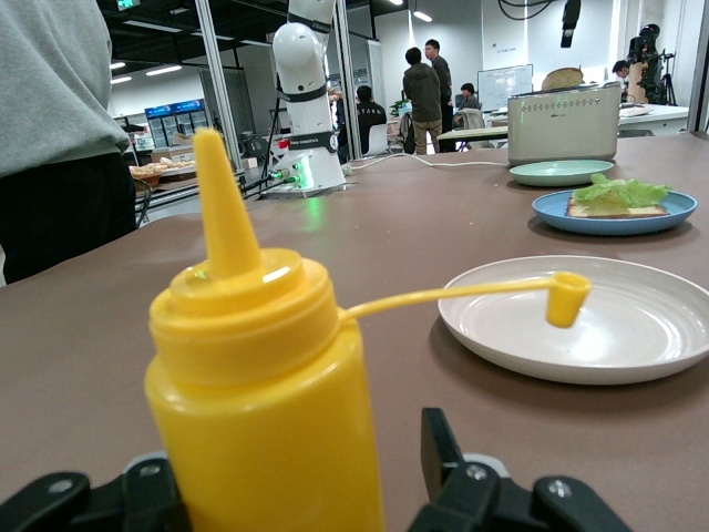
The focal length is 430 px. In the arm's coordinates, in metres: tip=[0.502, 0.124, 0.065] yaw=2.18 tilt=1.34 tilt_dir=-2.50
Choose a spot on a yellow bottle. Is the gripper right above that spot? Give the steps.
Yellow bottle: at (257, 390)
Spot straight below the gripper: below the picture
Gap right in the picture ≈ 0.001 m
Gap up in the picture ≈ -0.067 m, after correcting for the viewing angle (in raw pixels, the point is above the landing spot)
Picture right, in the arm's axes = (cos(yaw), sin(yaw)) = (cos(2.18), sin(2.18)) = (-0.572, 0.820)
Picture up, in the arm's axes = (-sin(yaw), cos(yaw)) = (-0.820, -0.572)
Move = gap right × picture right + gap up × picture up = 0.001 × (-0.572, 0.820) + (-0.067) × (-0.820, -0.572) = (0.054, 0.039) m
Target = tip + move = (0.502, 0.124) + (0.054, 0.039) = (0.556, 0.163) m
Distance to move = √(0.054² + 0.039²) = 0.067 m
Lined up (within 0.02 m)? 0.067 ≥ 0.02, so no
